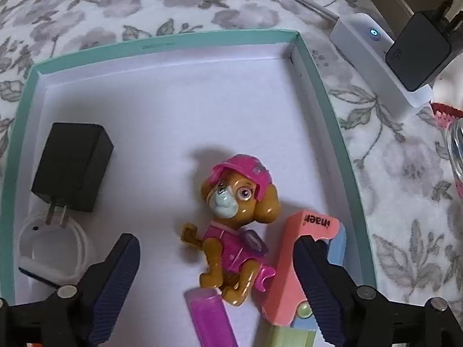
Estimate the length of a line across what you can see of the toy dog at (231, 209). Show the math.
Actual size ≈ 7.9 cm
Edge pixels: (224, 299), (236, 154)
Apparent size = √((236 − 224)² + (299 − 154)²) = 145 px
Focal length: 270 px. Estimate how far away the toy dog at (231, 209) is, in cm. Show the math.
Distance from the camera = focal length × actual size ÷ apparent size = 270 × 7.9 ÷ 145 = 14.7 cm
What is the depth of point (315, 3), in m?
0.253
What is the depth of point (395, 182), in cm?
18.4
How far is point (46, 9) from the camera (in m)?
0.262
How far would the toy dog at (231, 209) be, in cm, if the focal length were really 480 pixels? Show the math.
Distance from the camera = focal length × actual size ÷ apparent size = 480 × 7.9 ÷ 145 = 26.2 cm
